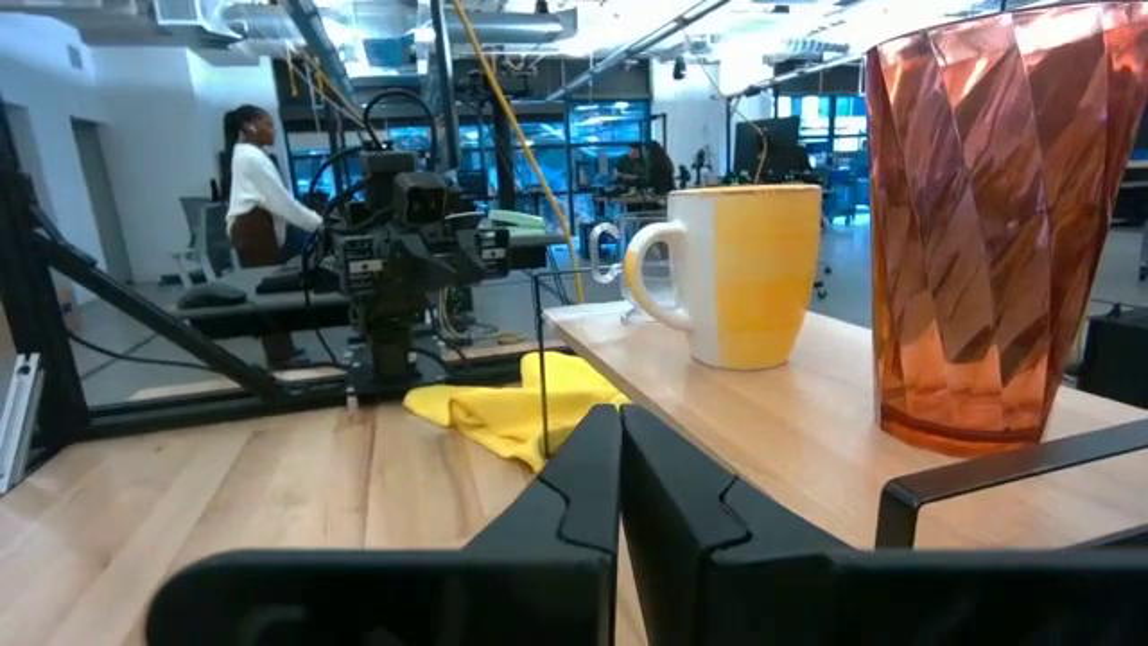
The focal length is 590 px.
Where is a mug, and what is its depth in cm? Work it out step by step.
Pixel: (754, 270)
Edge pixels: (623, 277), (815, 277)
Span in pixels = 815 - 623 = 192 px
Real span ≈ 10.9 cm
Depth = focal length · real span / span in pixels = 590 · 10.9 / 192 = 33.5 cm
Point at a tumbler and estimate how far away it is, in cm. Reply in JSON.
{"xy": [987, 235], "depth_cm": 20.1}
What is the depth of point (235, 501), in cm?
50.4
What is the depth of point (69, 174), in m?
4.75
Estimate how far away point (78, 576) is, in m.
0.41
